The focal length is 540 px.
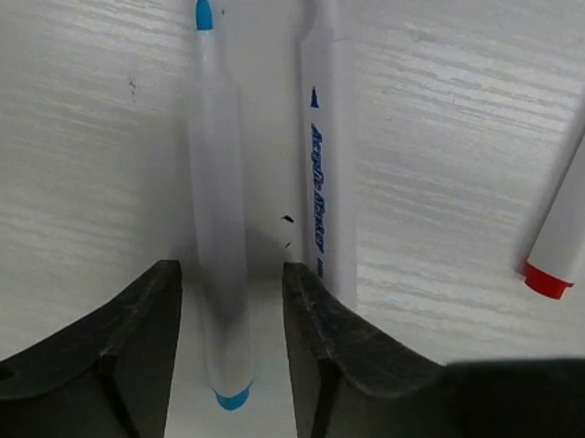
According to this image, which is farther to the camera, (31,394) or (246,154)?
(246,154)

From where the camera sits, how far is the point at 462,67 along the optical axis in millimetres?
137

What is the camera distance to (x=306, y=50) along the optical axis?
131 mm

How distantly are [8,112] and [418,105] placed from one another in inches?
4.07

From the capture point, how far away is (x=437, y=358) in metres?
0.17

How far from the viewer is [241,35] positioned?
0.424ft

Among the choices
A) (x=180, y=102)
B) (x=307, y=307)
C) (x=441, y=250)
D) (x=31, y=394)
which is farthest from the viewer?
(x=441, y=250)

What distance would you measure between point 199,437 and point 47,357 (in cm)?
10.2

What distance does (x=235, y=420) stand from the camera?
0.17 meters

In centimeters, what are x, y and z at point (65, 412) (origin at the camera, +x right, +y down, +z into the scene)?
(-2.6, 2.3, 6.1)

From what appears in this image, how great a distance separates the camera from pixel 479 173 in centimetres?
14.7

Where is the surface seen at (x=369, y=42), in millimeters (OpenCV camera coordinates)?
(19, -43, 133)

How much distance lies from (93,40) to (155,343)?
0.07 meters

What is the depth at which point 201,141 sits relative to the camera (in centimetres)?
13.7

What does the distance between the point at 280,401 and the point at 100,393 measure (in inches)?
3.95

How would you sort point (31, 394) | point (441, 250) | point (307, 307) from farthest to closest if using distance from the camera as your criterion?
point (441, 250) > point (307, 307) > point (31, 394)

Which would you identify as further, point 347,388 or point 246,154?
point 246,154

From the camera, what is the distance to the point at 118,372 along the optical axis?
8.4 cm

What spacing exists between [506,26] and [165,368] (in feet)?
0.39

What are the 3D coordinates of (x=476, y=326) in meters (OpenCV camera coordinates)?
(0.054, 0.032, 0.164)

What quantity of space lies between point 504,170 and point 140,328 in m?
0.10

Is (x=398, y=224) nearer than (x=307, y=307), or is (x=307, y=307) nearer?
(x=307, y=307)

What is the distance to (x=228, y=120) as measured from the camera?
13.5 cm
